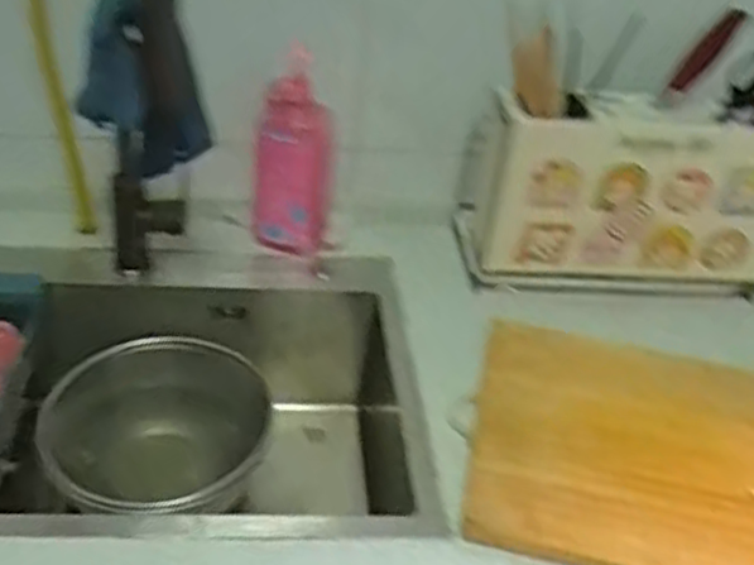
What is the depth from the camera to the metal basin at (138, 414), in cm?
105.1
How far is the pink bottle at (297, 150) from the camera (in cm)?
109.4
